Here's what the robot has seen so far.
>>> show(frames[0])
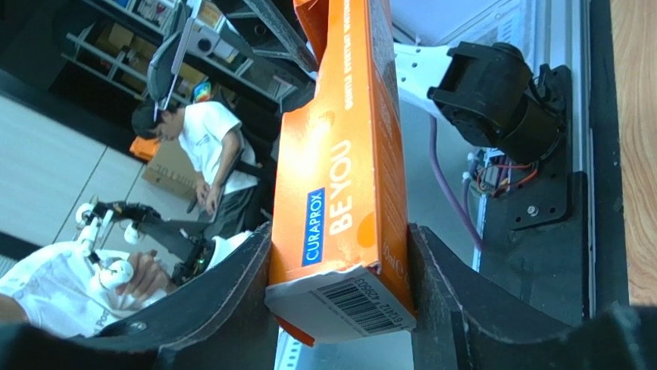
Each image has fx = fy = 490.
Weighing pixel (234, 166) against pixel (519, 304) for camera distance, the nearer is pixel (519, 304).
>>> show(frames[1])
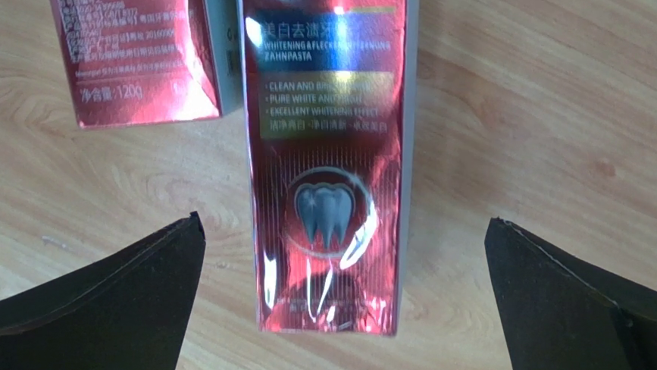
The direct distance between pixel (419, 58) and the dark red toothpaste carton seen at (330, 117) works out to 5.3 centimetres.
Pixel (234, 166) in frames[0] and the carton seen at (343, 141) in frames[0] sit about 247.1 centimetres from each other.
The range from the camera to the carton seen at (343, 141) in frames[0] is 13.1 centimetres.
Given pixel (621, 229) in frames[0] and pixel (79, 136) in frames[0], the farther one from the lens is pixel (79, 136) in frames[0].
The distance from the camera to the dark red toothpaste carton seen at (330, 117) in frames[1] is 17.0 centimetres.
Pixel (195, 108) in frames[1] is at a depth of 17.2 centimetres.
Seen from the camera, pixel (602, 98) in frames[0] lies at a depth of 51.4 centimetres.
